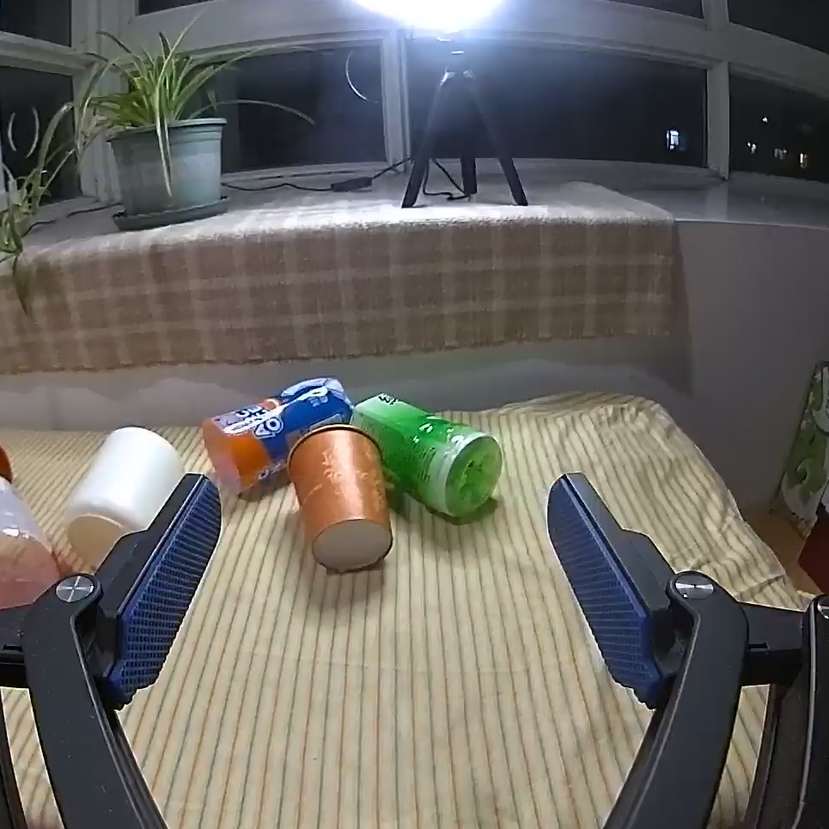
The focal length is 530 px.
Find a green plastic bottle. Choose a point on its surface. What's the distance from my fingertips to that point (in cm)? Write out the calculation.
Where the fingertips would meet: pixel (389, 486), depth ~ 12.9 cm
Green plastic bottle: pixel (449, 466), depth ~ 34.7 cm
Forward = object depth - fingertip depth = 34.7 - 12.9 = 21.8 cm
Right of the fingertips ~ 4.2 cm
Down from the fingertips ~ 4.8 cm
Total distance = sqrt(forward**2 + right**2 + down**2) = sqrt(21.8**2 + 4.2**2 + 4.8**2) = 22.7 cm
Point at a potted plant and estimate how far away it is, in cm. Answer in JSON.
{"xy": [163, 128], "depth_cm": 48.2}
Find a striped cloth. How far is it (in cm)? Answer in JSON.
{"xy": [426, 717], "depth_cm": 22.0}
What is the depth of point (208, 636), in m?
0.27
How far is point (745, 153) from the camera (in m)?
1.19
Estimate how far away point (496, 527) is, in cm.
35.7
